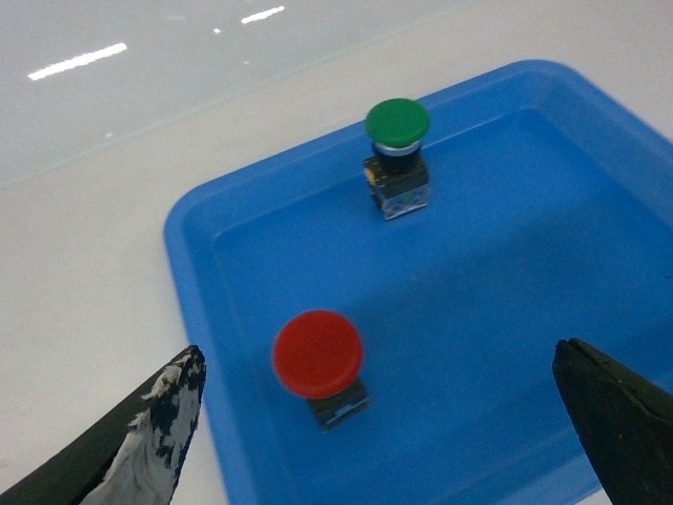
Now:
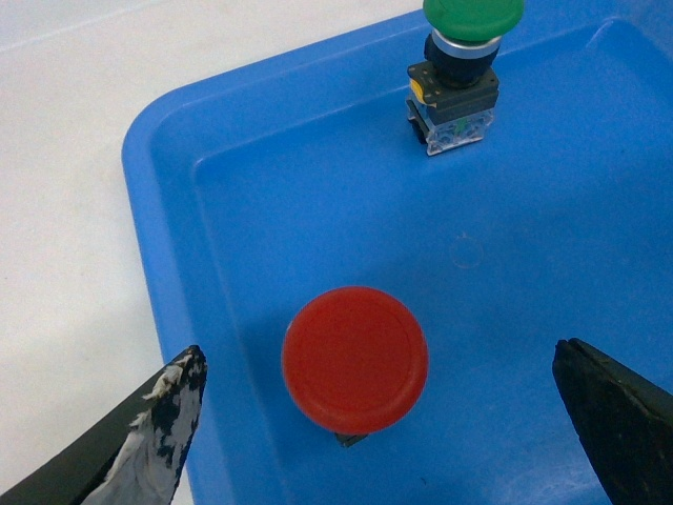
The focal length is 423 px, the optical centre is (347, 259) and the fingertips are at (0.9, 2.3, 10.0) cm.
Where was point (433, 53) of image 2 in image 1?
[377, 152]
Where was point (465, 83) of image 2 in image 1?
[402, 170]
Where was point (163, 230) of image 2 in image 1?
[194, 285]
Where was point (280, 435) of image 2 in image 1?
[281, 432]
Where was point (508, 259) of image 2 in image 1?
[447, 293]
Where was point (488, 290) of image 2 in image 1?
[433, 317]
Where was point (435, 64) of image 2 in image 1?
[380, 159]
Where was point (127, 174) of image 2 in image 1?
[167, 246]
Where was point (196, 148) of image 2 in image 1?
[215, 225]
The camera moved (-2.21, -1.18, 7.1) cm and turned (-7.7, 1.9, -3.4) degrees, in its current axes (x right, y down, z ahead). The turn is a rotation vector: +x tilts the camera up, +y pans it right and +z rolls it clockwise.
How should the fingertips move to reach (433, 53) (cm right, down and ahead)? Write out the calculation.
In image 1: (377, 152)
Lens distortion: small
Without the rotation = (377, 152) rotated by (7.7, -1.9, 3.4) degrees = (372, 91)
Disparity in x = 372 − 433 = -61 px
Pixels from centre = 372 − 347 = 25 px
Depth = (focal length × move right − pixels from centre × move ahead) / disparity = (423 × (-2.21) − 25 × 7.1) / (-61) = (-934.83 − 177.5) / (-61) = -1112.33 / (-61) = 18.2 cm
Right of the camera = (x − centre x) × depth / focal length = (433 − 347) × 18.2 / 423 = 3.7 cm
Down from the camera = (y − centre y) × depth / focal length = (53 − 259) × 18.2 / 423 = -8.9 cm
From the fingertips = (right, down, depth) − fingertips = (3.7, -8.9, 18.2) − (0.9, 2.3, 10.0) = (2.8, -11.2, 8.2) cm
Between the fingers? no
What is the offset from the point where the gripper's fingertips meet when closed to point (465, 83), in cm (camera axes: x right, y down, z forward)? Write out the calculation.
In image 1: (402, 170)
Lens distortion: small
Without the rotation = (402, 170) rotated by (7.7, -1.9, 3.4) degrees = (397, 112)
Disparity in x = 397 − 465 = -68 px
Pixels from centre = 397 − 347 = 50 px
Depth = (focal length × move right − pixels from centre × move ahead) / disparity = (423 × (-2.21) − 50 × 7.1) / (-68) = (-934.83 − 355) / (-68) = -1289.83 / (-68) = 19.0 cm
Right of the camera = (x − centre x) × depth / focal length = (465 − 347) × 19.0 / 423 = 5.3 cm
Down from the camera = (y − centre y) × depth / focal length = (83 − 259) × 19.0 / 423 = -7.9 cm
From the fingertips = (right, down, depth) − fingertips = (5.3, -7.9, 19.0) − (0.9, 2.3, 10.0) = (4.4, -10.2, 9.0) cm
Between the fingers? no
